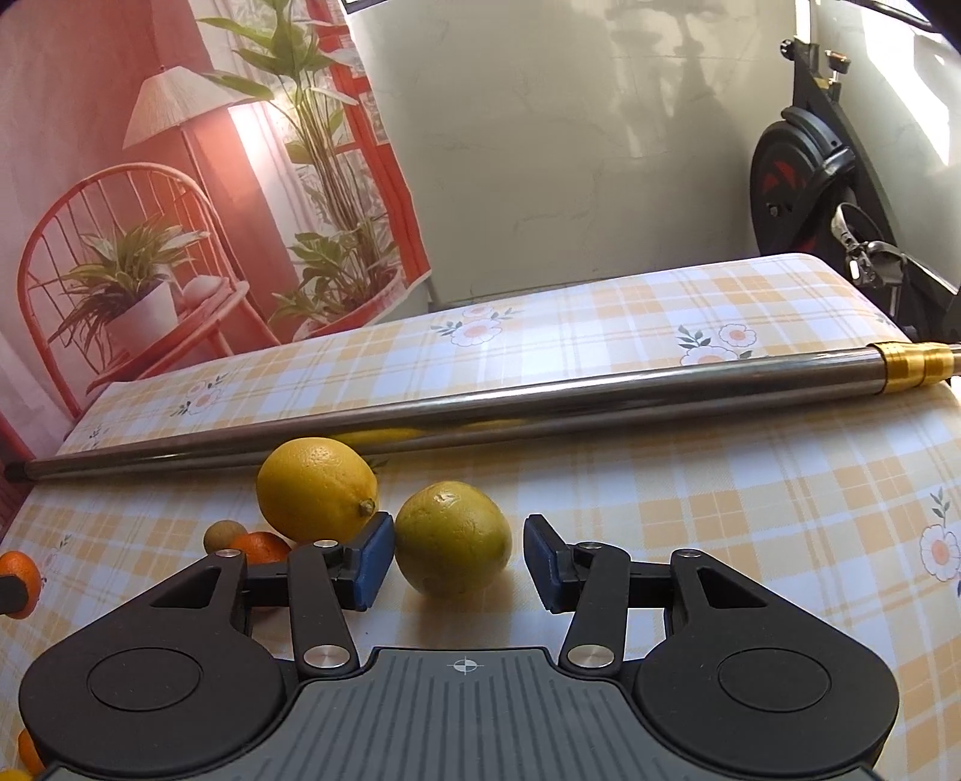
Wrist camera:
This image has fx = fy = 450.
Side to side, the width of the greenish lemon located at (452,538) is about 4 cm.
In the real scene, the greenish lemon located at (452,538) and the yellow lemon located at (317,488) are separated by 8 cm, point to point.
